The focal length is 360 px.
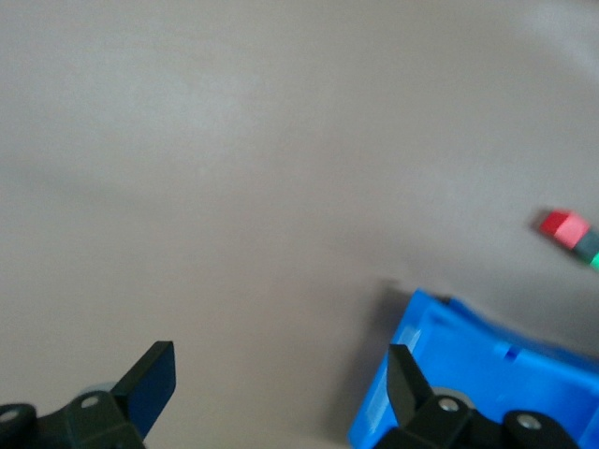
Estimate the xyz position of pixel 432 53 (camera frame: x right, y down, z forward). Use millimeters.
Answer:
(170, -228, 470)

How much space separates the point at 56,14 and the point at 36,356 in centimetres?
46.7

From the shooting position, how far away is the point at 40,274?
0.503 m

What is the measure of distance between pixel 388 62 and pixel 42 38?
44.2 centimetres

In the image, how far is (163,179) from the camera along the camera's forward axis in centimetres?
48.3

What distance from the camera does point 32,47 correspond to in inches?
17.99

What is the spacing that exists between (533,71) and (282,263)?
42.1cm

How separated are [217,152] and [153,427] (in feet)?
1.382

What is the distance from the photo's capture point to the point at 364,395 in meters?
0.535

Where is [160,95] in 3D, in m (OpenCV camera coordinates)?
(-0.184, -0.172, 0.467)

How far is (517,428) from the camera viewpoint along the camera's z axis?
0.307 ft

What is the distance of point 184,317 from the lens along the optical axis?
51.3cm

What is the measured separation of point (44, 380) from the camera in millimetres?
528

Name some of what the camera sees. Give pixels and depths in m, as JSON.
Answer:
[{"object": "red cube", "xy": [565, 226], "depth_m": 0.475}, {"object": "bin", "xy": [467, 365], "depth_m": 0.533}]

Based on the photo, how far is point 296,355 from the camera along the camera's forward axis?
523 millimetres
